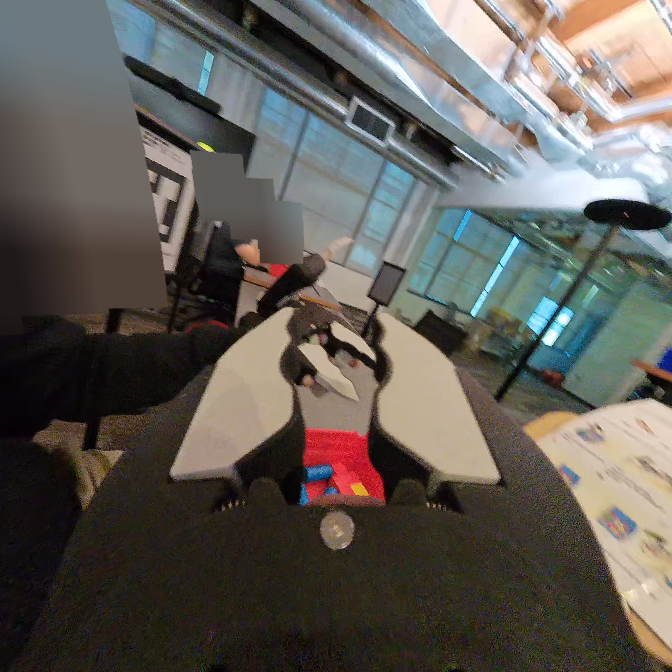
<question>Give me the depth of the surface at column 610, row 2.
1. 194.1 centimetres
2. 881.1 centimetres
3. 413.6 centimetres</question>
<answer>1.</answer>
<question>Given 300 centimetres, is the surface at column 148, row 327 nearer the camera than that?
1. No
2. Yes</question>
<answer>2.</answer>
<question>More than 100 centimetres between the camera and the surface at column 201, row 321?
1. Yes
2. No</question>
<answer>1.</answer>
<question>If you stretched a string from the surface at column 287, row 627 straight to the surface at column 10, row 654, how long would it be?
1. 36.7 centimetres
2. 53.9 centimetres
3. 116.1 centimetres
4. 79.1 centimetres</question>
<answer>1.</answer>
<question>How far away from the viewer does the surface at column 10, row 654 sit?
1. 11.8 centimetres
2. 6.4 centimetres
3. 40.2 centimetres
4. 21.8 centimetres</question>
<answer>4.</answer>
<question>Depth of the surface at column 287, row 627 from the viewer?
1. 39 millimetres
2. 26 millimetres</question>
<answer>1.</answer>
